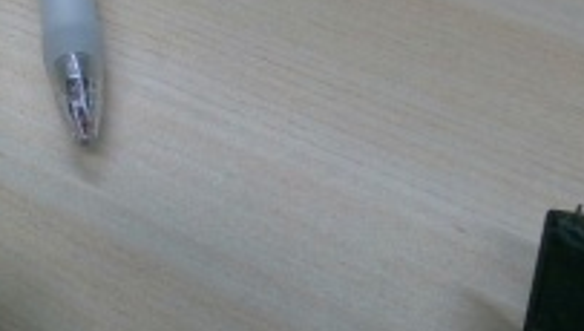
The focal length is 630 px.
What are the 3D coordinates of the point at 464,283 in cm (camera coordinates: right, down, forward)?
(2.9, 2.0, 11.2)

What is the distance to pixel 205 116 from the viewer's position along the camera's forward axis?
0.12 meters

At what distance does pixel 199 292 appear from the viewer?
4.08 inches

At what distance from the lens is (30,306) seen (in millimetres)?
97

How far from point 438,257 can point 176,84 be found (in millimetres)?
58

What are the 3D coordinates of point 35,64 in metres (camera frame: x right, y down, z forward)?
(-0.052, -0.021, 0.121)

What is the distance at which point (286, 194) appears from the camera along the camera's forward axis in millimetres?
115

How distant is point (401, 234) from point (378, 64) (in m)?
0.04

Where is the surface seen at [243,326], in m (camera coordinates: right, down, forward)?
(-0.008, 0.026, 0.102)

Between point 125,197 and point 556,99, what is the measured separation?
8.7 cm

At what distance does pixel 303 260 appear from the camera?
109 mm

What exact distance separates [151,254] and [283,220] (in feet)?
0.08

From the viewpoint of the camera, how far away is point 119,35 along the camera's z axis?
128mm

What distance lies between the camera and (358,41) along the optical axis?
0.14 metres

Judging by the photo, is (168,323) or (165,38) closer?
(168,323)

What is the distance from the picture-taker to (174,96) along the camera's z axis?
122 millimetres

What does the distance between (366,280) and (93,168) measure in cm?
5.3

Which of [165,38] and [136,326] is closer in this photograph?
[136,326]

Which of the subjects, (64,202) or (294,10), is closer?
(64,202)

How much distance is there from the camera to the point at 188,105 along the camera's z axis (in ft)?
0.40
